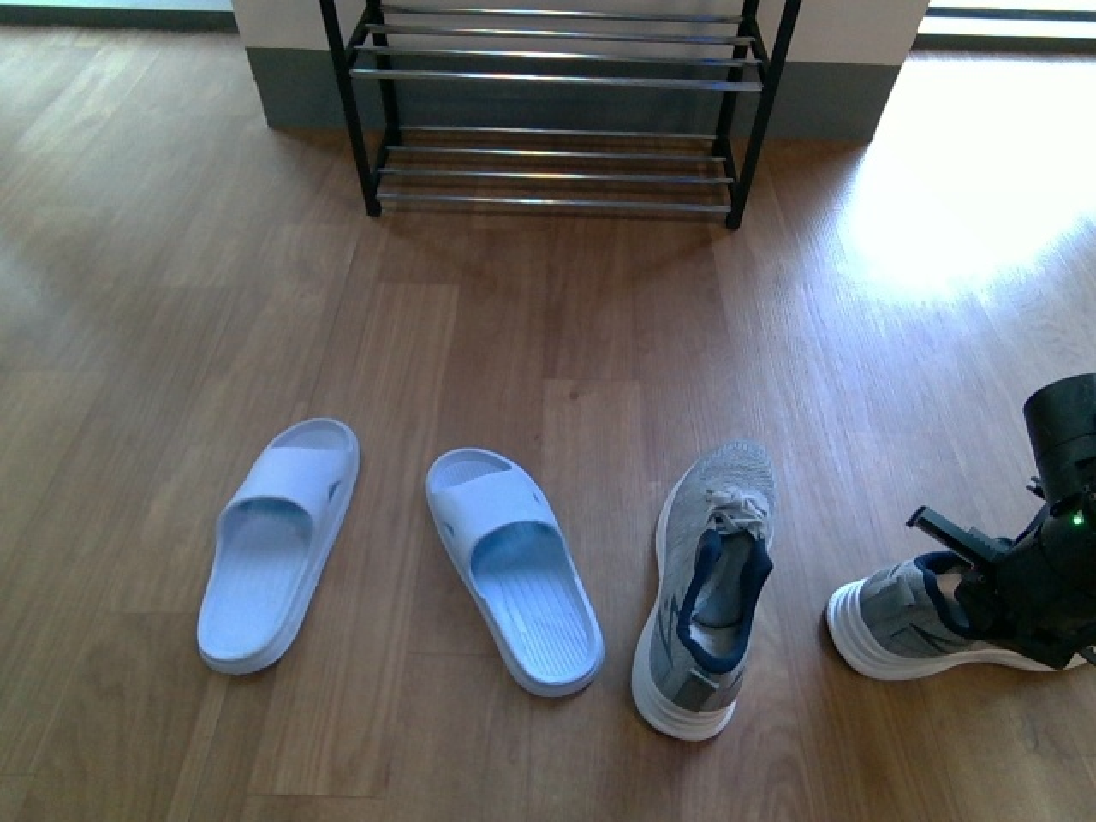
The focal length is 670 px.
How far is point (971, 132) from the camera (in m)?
1.109
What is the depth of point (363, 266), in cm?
85.7
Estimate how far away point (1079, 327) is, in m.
0.832
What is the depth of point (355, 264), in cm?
85.7
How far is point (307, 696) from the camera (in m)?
0.541
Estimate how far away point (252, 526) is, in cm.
61.6
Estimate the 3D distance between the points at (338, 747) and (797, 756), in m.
0.360
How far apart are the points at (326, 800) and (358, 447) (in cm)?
31.0
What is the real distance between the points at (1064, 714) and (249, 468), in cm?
75.4
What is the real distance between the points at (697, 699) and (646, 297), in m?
0.503
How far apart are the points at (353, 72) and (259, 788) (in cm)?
75.4
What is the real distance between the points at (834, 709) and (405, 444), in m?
0.460
